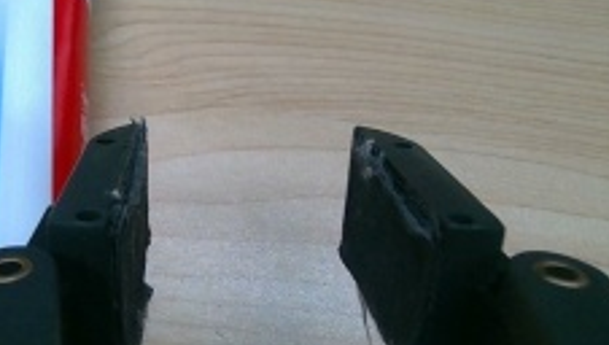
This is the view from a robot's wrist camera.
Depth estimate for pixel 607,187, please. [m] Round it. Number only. 0.18
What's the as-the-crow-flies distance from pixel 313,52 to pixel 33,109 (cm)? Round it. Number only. 9
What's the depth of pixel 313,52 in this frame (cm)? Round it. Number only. 19
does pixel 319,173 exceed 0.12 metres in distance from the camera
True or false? True
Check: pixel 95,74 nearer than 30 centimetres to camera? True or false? True
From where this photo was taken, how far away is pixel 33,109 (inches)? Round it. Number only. 5
